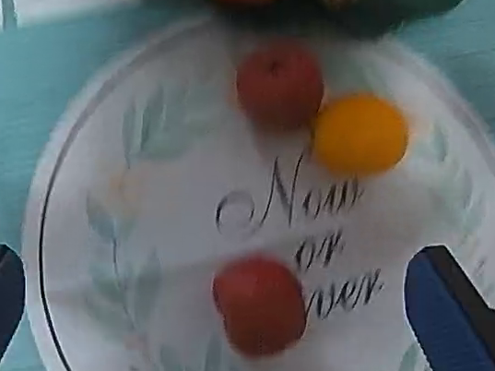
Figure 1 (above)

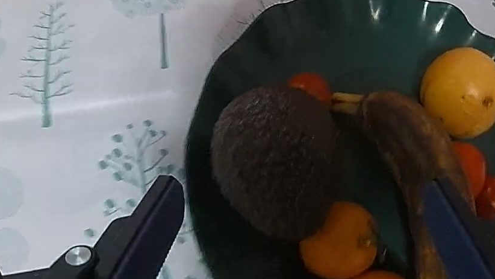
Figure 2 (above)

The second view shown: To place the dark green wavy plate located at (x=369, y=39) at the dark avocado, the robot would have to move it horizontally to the left in the image.
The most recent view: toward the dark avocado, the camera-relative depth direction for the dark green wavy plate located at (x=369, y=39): closer
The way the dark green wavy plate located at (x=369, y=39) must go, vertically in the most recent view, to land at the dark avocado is down.
